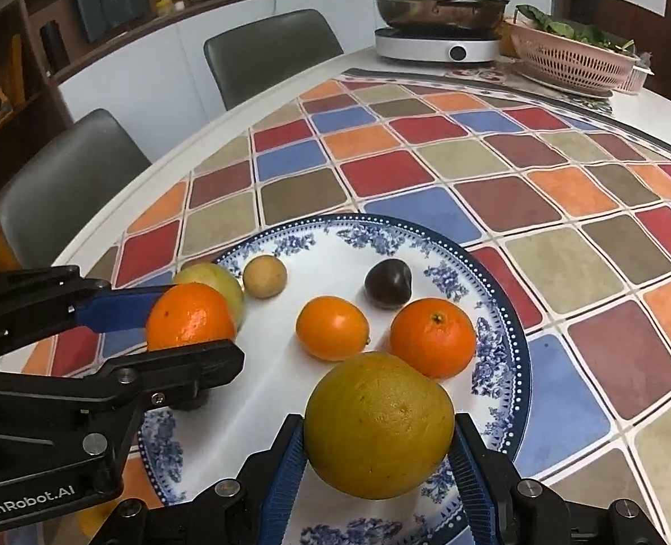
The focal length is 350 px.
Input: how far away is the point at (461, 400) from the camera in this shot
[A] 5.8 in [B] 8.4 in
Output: A
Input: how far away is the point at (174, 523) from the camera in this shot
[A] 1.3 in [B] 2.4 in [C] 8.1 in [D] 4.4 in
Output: B
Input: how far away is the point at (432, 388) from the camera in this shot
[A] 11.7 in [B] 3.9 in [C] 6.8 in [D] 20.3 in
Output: B
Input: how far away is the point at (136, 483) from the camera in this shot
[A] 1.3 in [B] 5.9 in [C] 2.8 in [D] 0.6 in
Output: B
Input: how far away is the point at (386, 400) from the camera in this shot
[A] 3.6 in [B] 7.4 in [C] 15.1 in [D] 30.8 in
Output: A
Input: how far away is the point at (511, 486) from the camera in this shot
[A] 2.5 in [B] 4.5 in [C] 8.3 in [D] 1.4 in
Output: A
